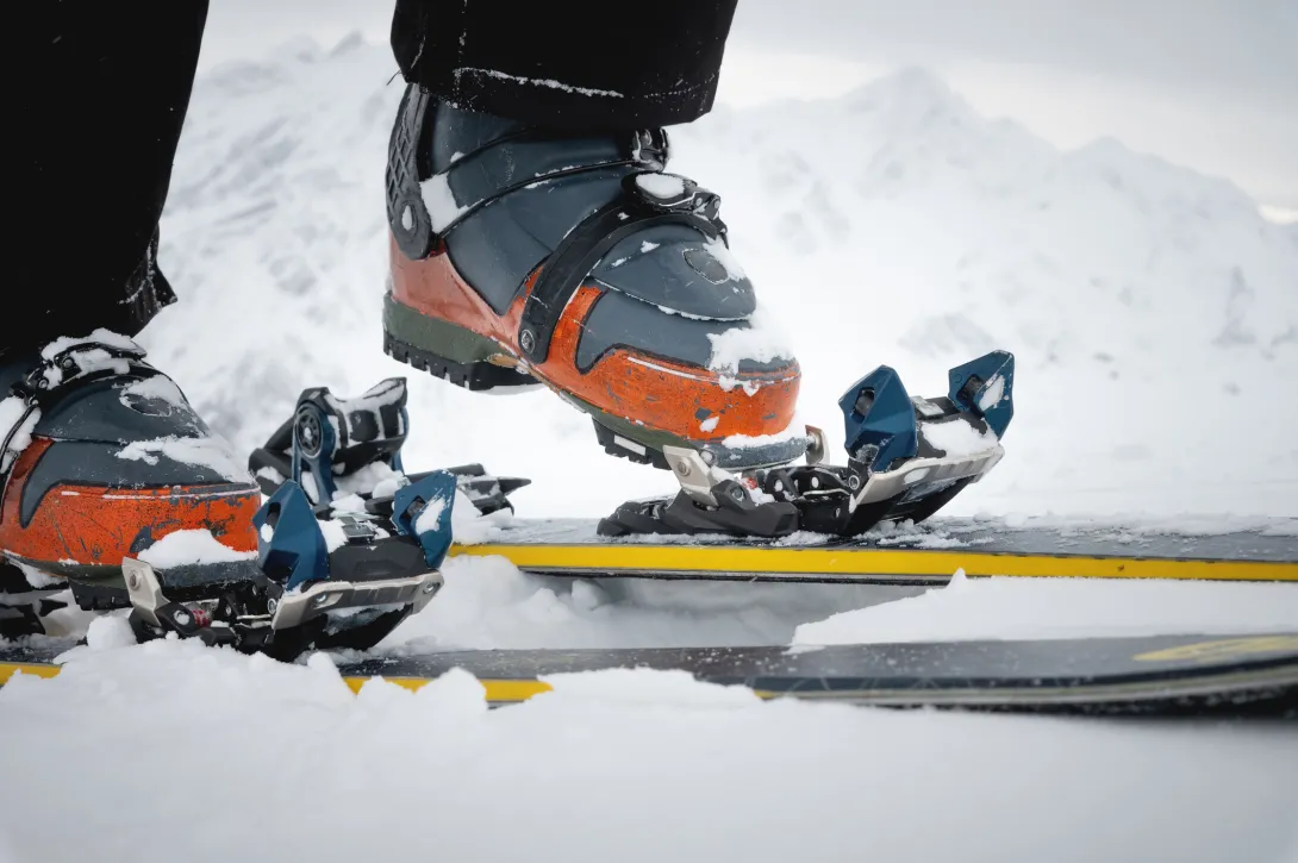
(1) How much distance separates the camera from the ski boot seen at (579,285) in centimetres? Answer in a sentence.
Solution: I'd say 96.9 cm.
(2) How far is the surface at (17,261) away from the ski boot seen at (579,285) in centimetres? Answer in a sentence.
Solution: They're about 31.4 cm apart.
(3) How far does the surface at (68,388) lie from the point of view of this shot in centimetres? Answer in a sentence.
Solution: Its depth is about 92.0 cm.
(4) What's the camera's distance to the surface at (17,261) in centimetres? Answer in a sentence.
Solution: It's roughly 90.7 cm from the lens.
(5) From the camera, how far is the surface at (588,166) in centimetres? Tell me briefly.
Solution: Depth: 99.2 cm.
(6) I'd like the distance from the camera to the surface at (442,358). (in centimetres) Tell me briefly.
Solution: Roughly 106.3 cm.
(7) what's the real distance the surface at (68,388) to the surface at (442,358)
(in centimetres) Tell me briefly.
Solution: Around 24.0 cm.
